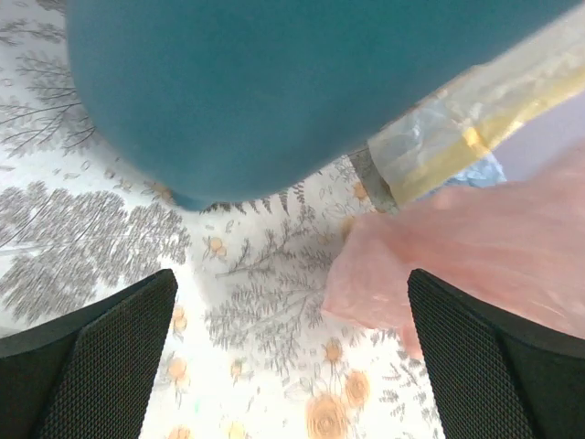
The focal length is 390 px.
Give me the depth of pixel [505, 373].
8.0 cm
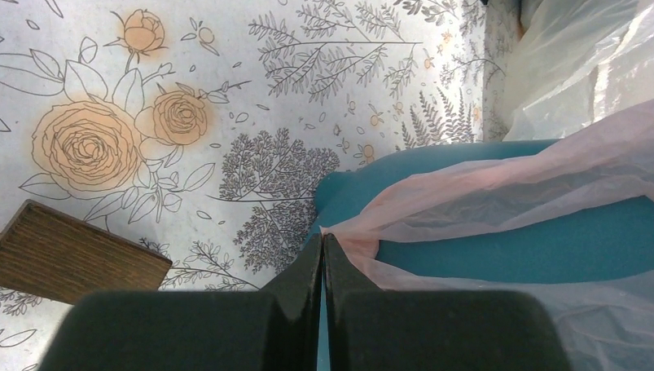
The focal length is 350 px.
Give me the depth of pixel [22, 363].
13.9 cm
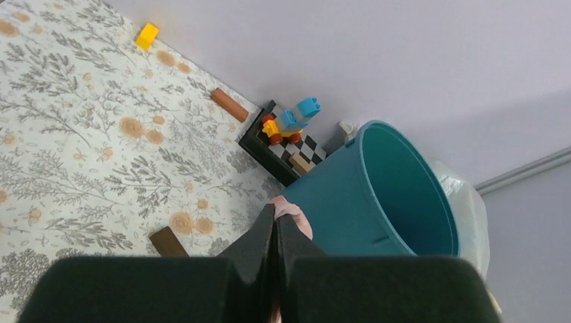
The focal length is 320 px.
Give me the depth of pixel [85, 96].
50.5 cm
